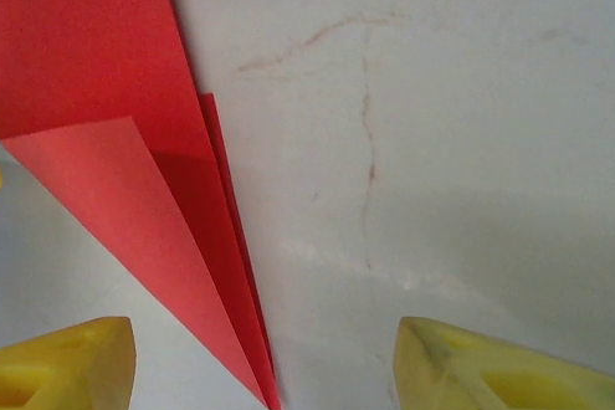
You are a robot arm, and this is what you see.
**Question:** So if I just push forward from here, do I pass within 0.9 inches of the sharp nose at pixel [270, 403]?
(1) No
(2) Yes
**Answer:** 1

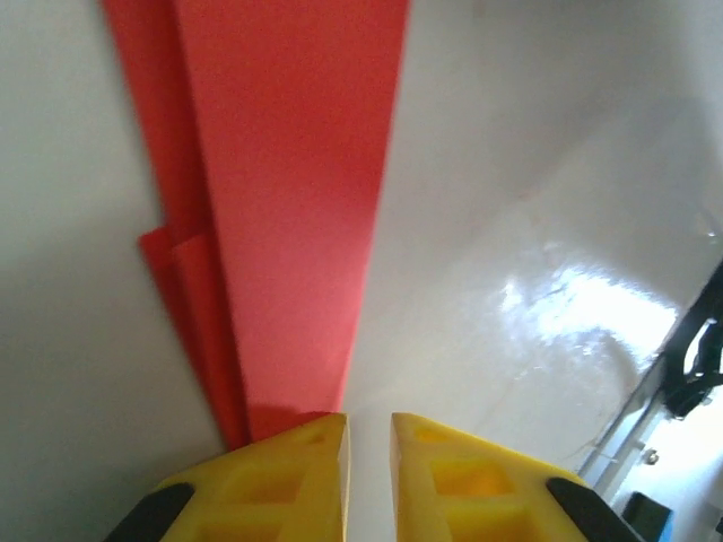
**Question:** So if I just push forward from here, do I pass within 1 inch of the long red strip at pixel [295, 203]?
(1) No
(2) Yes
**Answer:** 1

